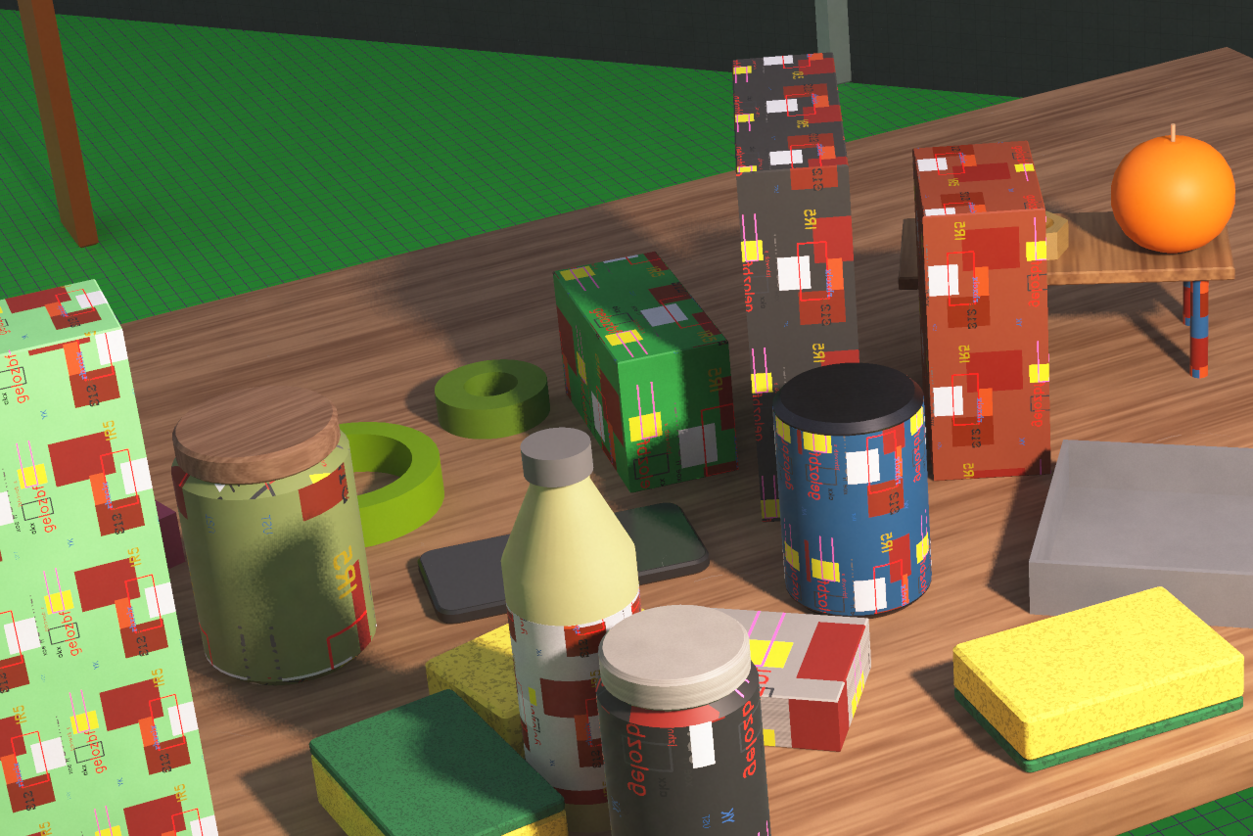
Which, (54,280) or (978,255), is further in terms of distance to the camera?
(54,280)

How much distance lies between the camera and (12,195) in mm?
4328

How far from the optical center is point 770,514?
1441 mm

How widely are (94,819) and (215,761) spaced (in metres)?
0.183

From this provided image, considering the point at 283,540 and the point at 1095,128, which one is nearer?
the point at 283,540

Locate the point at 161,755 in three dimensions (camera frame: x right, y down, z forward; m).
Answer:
(-0.189, 0.137, 1.102)

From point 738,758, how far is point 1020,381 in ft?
1.294

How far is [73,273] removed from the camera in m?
4.014

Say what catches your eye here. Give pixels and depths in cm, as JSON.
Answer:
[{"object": "can", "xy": [853, 489], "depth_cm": 131.0}]

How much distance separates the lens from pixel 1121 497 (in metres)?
1.428

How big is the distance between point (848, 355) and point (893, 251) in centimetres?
36.4

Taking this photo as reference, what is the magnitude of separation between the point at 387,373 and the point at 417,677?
0.355 metres

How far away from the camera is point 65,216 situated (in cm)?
414.5

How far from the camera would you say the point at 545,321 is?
5.576 ft

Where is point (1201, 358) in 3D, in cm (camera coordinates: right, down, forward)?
(32.7, -3.4, 154.4)

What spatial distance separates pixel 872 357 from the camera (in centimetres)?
161.2

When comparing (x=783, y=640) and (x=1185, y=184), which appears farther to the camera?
(x=1185, y=184)

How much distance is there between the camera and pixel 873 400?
1316 mm
